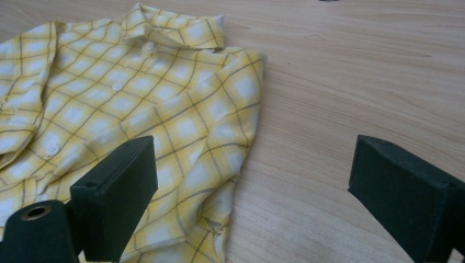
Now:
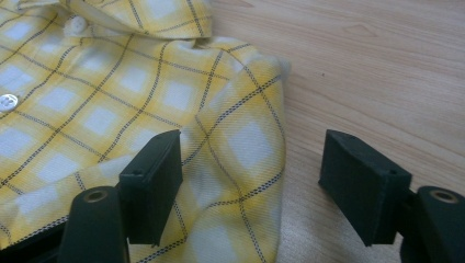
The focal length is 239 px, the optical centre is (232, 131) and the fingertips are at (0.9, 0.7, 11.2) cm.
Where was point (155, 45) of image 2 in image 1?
[192, 53]
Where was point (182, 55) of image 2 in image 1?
[207, 56]
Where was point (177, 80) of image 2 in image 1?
[204, 69]
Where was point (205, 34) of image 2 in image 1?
[220, 45]
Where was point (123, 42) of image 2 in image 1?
[174, 53]
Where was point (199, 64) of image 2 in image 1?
[216, 60]
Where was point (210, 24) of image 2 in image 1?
[222, 40]
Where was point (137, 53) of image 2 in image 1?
[182, 58]
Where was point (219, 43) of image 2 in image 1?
[228, 50]
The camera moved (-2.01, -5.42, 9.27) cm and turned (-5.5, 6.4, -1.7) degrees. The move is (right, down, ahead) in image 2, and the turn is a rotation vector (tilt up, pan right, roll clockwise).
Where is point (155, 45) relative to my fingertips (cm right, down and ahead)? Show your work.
Same point in image 1: (192, 53)
Lens distortion: small
Without the rotation = (192, 53) rotated by (5.5, -6.4, 1.7) degrees = (165, 23)
Disparity in y = 23 - 45 = -22 px
Pixels from centre = 23 - 131 = -108 px
Depth = (focal length · move down - pixels from centre · move ahead) / disparity = (239 · (-5.42) - (-108) · 9.27) / (-22) = (-1295.38 - (-1001.16)) / (-22) = -294.22 / (-22) = 13.4 cm
Right of the camera = (x - centre x) · depth / focal length = (155 - 232) · 13.4 / 239 = -4.3 cm
Down from the camera = (y - centre y) · depth / focal length = (45 - 131) · 13.4 / 239 = -4.8 cm
Offset = (right, down, depth) - fingertips = (-4.3, -4.8, 13.4) - (0.9, 0.7, 11.2) = (-5.2, -5.5, 2.2) cm
Between the fingers? no
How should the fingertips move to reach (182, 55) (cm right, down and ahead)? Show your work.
Same point in image 1: (207, 56)
Lens distortion: small
Without the rotation = (207, 56) rotated by (5.5, -6.4, 1.7) degrees = (181, 27)
Disparity in y = 27 - 55 = -28 px
Pixels from centre = 27 - 131 = -104 px
Depth = (focal length · move down - pixels from centre · move ahead) / disparity = (239 · (-5.42) - (-104) · 9.27) / (-28) = (-1295.38 - (-964.08)) / (-28) = -331.3 / (-28) = 11.8 cm
Right of the camera = (x - centre x) · depth / focal length = (182 - 232) · 11.8 / 239 = -2.5 cm
Down from the camera = (y - centre y) · depth / focal length = (55 - 131) · 11.8 / 239 = -3.8 cm
Offset = (right, down, depth) - fingertips = (-2.5, -3.8, 11.8) - (0.9, 0.7, 11.2) = (-3.4, -4.5, 0.6) cm
Between the fingers? no
